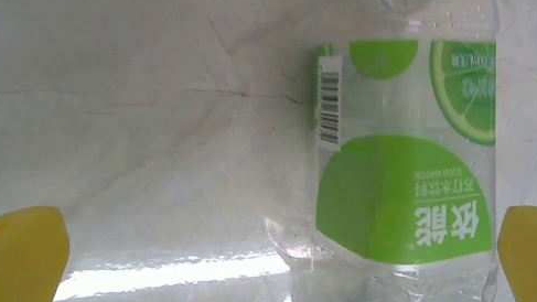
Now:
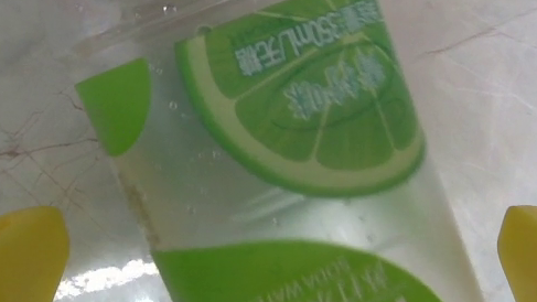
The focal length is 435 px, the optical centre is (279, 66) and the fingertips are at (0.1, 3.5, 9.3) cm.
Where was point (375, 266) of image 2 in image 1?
[470, 179]
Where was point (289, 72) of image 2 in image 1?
[467, 73]
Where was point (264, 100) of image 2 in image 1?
[455, 80]
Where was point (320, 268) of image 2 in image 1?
[451, 168]
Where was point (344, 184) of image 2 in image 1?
[470, 133]
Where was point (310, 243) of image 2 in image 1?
[451, 153]
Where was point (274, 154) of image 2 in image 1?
[451, 106]
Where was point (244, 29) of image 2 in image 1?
[457, 46]
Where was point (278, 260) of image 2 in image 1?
[436, 156]
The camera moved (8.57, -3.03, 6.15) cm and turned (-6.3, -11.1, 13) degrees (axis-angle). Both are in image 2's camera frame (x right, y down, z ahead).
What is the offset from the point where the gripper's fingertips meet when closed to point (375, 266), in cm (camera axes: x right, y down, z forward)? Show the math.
Same point in image 1: (470, 179)
Lens distortion: small
Corrected for the turn = (470, 179) rotated by (6.3, 11.1, -13) degrees = (594, 80)
Disparity in x = 594 - 375 = 219 px
Pixels from centre = 594 - 279 = 315 px
Depth = (focal length * move right - pixels from centre * move ahead) / disparity = (435 * 8.57 - 315 * 6.15) / 219 = (3727.95 - 1937.25) / 219 = 1790.7 / 219 = 8.2 cm
Right of the camera = (x - centre x) * depth / focal length = (375 - 279) * 8.2 / 435 = 1.8 cm
Down from the camera = (y - centre y) * depth / focal length = (266 - 66) * 8.2 / 435 = 3.8 cm
From the fingertips = (right, down, depth) - fingertips = (1.8, 3.8, 8.2) - (0.1, 3.5, 9.3) = (1.7, 0.3, -1.1) cm
Would closing now pinch that exact spot? yes
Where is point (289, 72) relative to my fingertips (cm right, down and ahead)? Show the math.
Same point in image 1: (467, 73)
Lens distortion: small
Corrected for the turn = (467, 73) rotated by (6.3, 11.1, -13) degrees = (570, -35)
Disparity in x = 570 - 289 = 281 px
Pixels from centre = 570 - 279 = 291 px
Depth = (focal length * move right - pixels from centre * move ahead) / disparity = (435 * 8.57 - 291 * 6.15) / 281 = (3727.95 - 1789.65) / 281 = 1938.3 / 281 = 6.9 cm
Right of the camera = (x - centre x) * depth / focal length = (289 - 279) * 6.9 / 435 = 0.2 cm
Down from the camera = (y - centre y) * depth / focal length = (72 - 66) * 6.9 / 435 = 0.1 cm
From the fingertips = (right, down, depth) - fingertips = (0.2, 0.1, 6.9) - (0.1, 3.5, 9.3) = (0.1, -3.4, -2.4) cm
Would closing now pinch that exact spot? no
